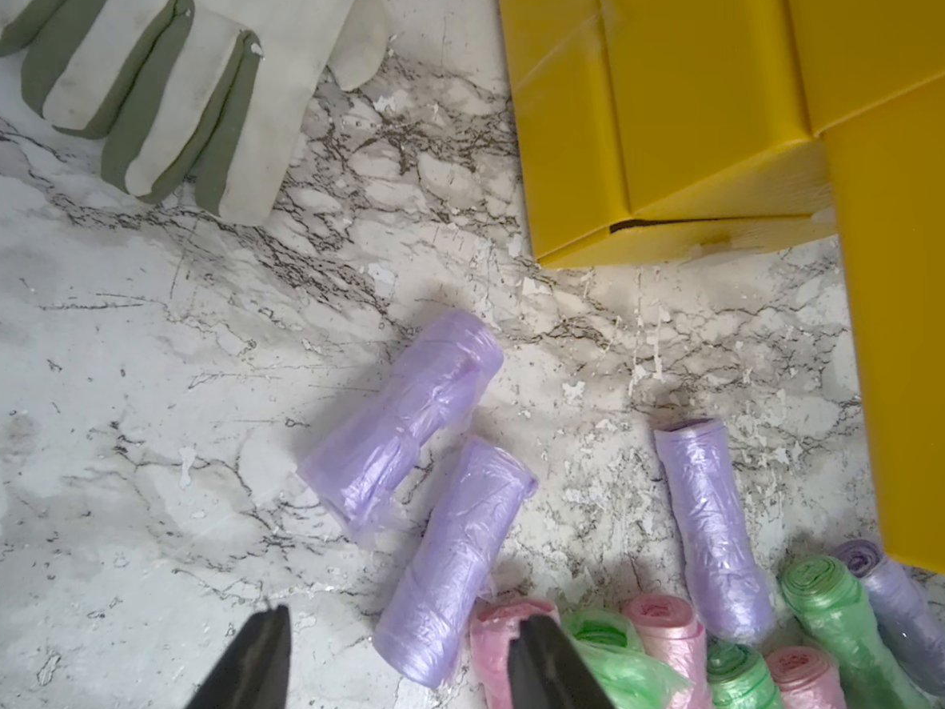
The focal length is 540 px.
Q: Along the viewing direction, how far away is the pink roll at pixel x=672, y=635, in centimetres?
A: 26.2
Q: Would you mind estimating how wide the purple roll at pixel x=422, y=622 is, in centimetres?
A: 3.2
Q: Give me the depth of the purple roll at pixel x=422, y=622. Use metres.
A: 0.225
